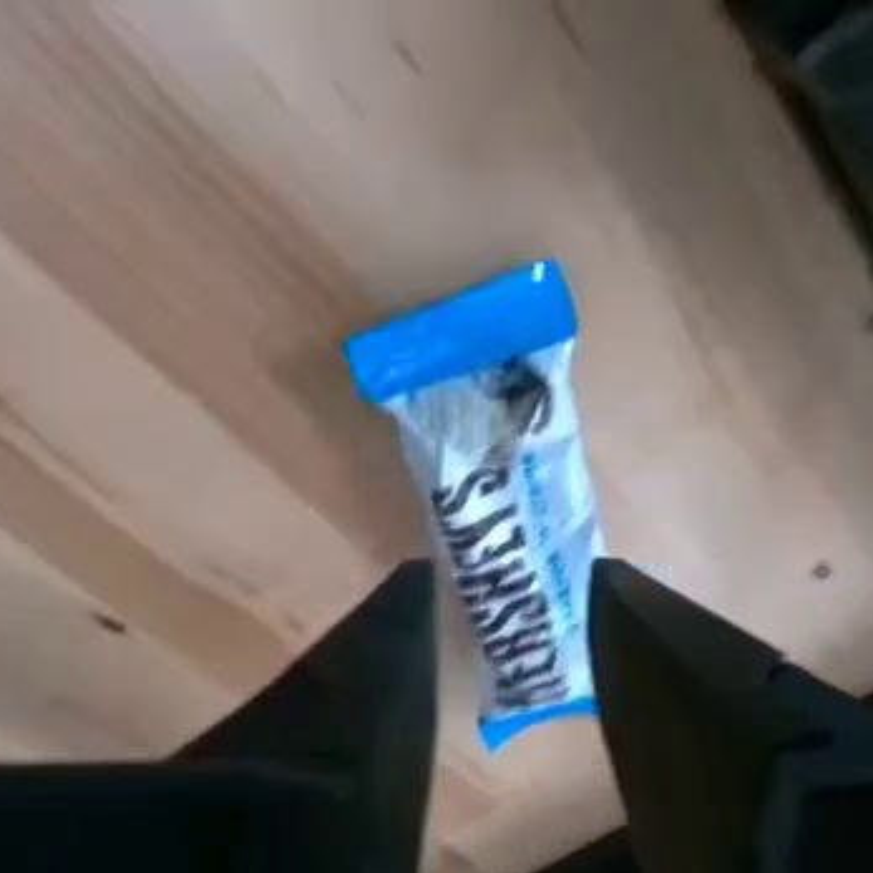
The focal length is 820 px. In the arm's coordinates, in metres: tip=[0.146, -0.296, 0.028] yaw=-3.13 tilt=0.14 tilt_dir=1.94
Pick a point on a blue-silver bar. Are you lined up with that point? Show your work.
Blue-silver bar: pixel (491, 514)
Going straight down, the gripper lands at: (503, 509)
Offset right in the image ≈ -0.001 m
Offset up in the image ≈ -0.001 m
Image right, in the arm's axes = (cos(yaw), sin(yaw)) = (cos(-3.13), sin(-3.13)) = (-1.000, -0.012)
Image up, in the arm's axes = (-sin(yaw), cos(yaw)) = (0.012, -1.000)
Move = offset right * image right + offset up * image up = -0.001 * (-1.000, -0.012) + (-0.001) * (0.012, -1.000) = (0.001, 0.001) m
New position = tip + move = (0.146, -0.296) + (0.001, 0.001) = (0.147, -0.295) m
Length of the move = sqrt(0.001^2 + 0.001^2) = 0.001 m
Lined up (within 0.02 m)? 0.001 < 0.02, so yes
